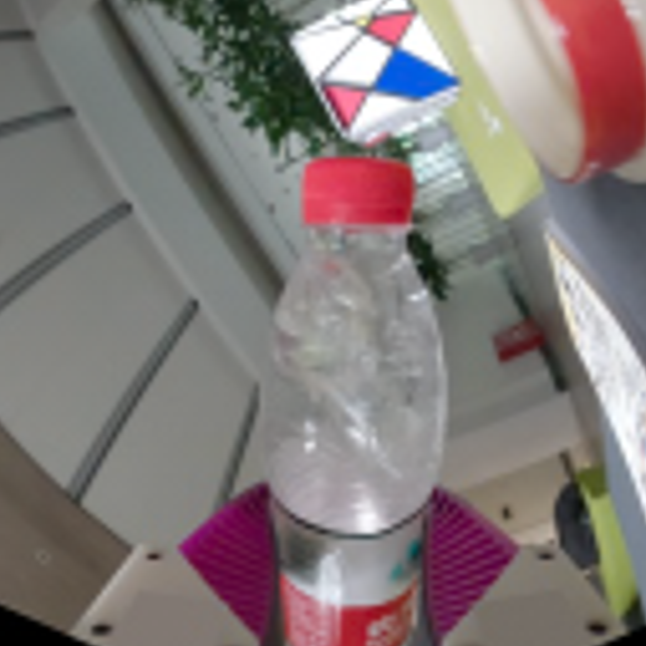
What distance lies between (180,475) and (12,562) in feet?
5.77

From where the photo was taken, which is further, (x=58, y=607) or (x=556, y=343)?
(x=556, y=343)

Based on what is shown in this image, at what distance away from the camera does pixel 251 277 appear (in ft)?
19.13

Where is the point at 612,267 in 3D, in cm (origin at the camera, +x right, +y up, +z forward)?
(25.9, 4.9, 33.6)

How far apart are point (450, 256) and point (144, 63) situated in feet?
17.84

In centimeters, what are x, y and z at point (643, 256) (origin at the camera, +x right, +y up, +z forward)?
(22.7, 4.6, 25.4)

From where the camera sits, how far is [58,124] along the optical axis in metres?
3.30

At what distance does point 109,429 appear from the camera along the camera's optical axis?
9.460 ft

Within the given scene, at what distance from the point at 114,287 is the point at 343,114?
3359 mm

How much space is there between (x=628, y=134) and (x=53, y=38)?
17.282 ft

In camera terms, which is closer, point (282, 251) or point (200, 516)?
point (200, 516)

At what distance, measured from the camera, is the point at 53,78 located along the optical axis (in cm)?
329.8

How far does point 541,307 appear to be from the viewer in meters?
4.05

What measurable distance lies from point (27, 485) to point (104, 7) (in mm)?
5926

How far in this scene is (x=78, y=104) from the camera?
3.49m

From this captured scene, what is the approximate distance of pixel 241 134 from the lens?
676.8 cm

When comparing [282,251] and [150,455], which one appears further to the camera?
[282,251]

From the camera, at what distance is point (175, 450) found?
343.3cm

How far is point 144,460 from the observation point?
10.127 feet

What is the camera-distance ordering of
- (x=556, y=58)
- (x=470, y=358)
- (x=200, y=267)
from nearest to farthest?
(x=556, y=58) < (x=200, y=267) < (x=470, y=358)

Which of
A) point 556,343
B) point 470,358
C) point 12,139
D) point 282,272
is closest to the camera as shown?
point 12,139

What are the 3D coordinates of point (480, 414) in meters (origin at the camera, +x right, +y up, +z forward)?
(1.750, -1.034, 4.693)

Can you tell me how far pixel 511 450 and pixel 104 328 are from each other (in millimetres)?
4319
